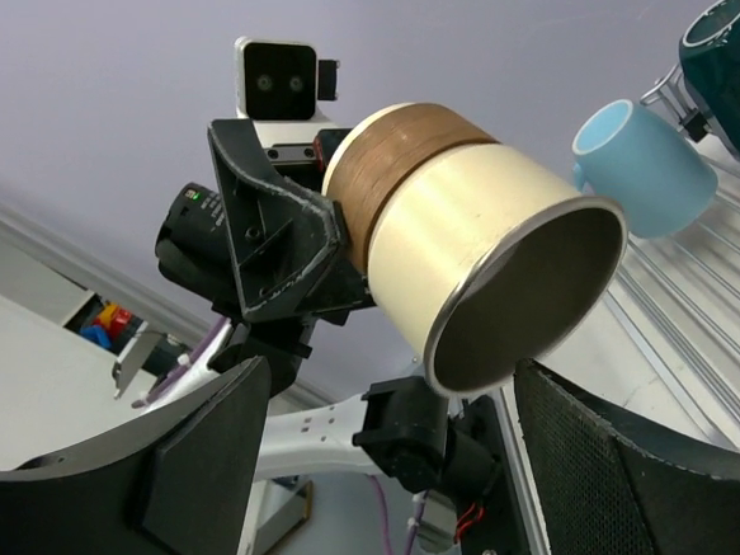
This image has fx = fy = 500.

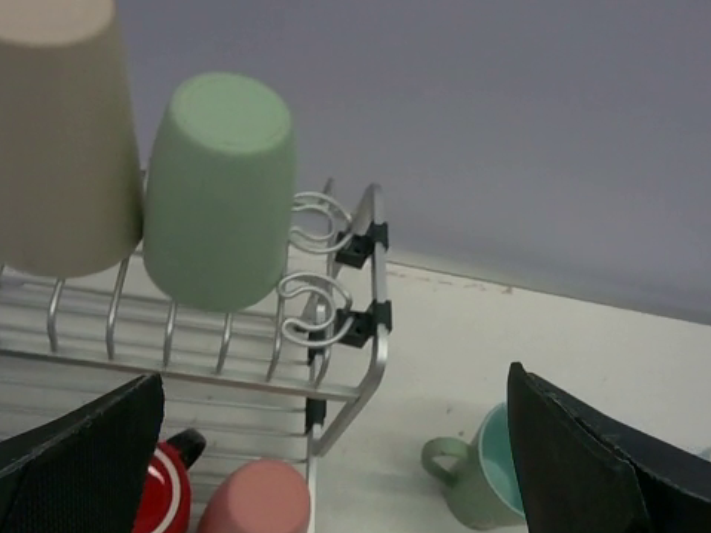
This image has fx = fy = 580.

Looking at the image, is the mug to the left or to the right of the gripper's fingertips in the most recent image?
Left.

